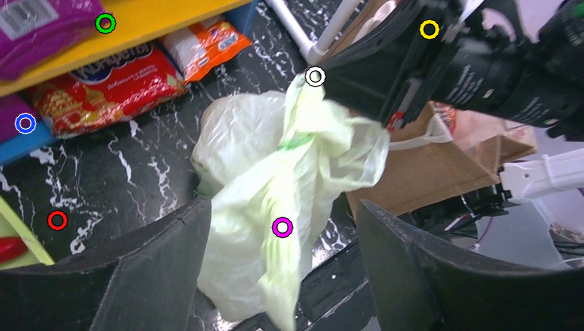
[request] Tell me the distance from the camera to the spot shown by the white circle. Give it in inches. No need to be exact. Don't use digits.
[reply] ten inches
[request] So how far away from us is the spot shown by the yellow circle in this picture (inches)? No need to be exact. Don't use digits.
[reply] eight inches
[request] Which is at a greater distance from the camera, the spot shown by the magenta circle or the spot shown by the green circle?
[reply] the spot shown by the green circle
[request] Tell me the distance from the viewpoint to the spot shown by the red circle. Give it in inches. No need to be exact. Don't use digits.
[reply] sixteen inches
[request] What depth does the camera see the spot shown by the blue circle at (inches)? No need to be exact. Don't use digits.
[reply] fifteen inches
